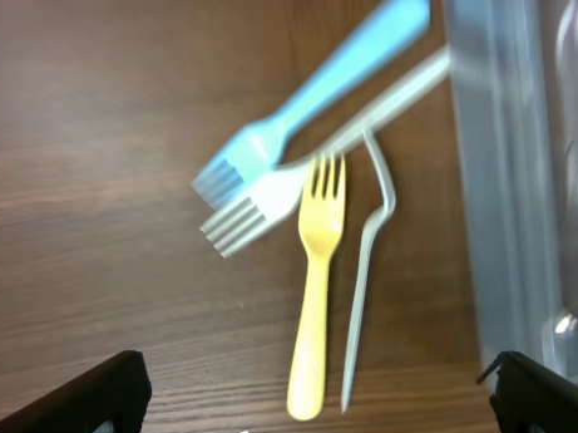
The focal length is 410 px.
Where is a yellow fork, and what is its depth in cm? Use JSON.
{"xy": [321, 212], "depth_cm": 23.4}
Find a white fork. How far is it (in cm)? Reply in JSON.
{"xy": [263, 205], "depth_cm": 23.6}
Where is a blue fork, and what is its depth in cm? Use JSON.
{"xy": [250, 156], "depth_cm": 23.1}
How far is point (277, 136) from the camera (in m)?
0.229
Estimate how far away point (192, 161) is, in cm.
23.4
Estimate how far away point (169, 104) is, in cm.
23.0
